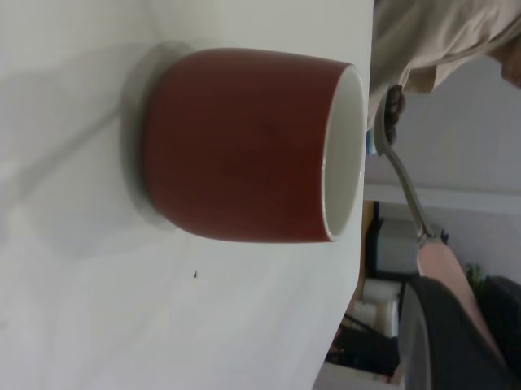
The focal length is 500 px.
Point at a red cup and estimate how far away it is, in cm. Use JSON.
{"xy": [245, 146], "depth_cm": 19.6}
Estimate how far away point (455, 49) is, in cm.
92.3
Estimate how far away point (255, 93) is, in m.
0.20
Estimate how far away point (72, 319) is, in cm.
20.0
